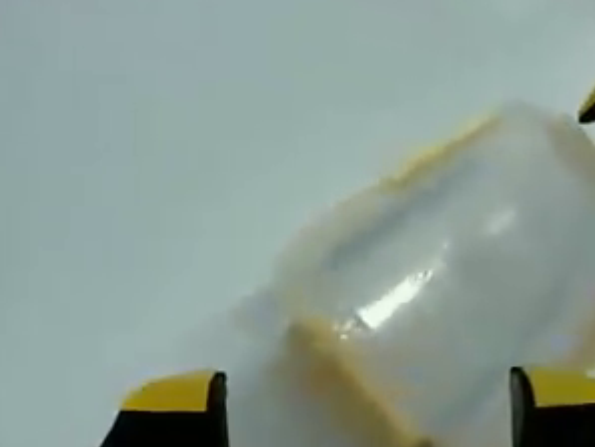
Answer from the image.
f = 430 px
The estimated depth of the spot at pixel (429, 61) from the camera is three hundred millimetres.
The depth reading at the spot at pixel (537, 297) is two hundred twenty-six millimetres.
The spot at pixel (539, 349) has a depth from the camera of two hundred eleven millimetres.
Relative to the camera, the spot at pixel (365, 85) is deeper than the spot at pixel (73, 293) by eighty-nine millimetres.
